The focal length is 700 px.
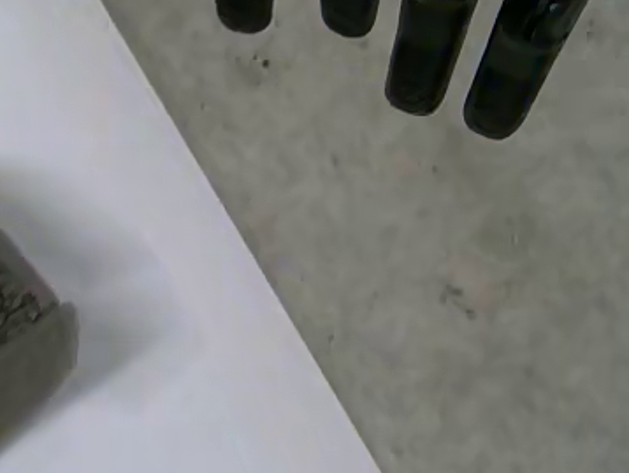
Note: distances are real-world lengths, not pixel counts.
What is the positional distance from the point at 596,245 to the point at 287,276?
20.3cm

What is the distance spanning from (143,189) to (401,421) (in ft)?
0.861

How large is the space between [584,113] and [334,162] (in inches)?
6.23

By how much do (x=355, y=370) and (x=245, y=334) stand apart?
0.472 feet

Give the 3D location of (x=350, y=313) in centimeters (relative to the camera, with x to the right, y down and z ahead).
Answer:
(2.4, 5.6, 50.0)

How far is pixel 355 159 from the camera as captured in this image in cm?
48.8

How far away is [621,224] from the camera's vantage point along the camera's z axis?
18.51 inches

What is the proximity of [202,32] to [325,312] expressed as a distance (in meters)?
0.217

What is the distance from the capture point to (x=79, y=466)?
18.9 cm

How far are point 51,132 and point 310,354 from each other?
0.266 meters

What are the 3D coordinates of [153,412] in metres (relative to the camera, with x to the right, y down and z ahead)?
(-0.059, 0.065, 0.246)

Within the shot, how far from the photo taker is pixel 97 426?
0.681ft

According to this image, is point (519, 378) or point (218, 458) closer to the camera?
point (218, 458)

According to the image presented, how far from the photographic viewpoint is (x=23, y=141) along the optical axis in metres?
0.273

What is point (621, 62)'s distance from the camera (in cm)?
46.0

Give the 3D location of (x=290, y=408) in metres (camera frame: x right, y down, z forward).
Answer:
(-0.014, 0.098, 0.389)

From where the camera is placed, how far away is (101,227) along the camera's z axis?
291mm

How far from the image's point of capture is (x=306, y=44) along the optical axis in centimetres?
48.5

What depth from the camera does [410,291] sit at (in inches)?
19.39

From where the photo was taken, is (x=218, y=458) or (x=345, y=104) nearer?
(x=218, y=458)

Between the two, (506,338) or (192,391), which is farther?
(506,338)
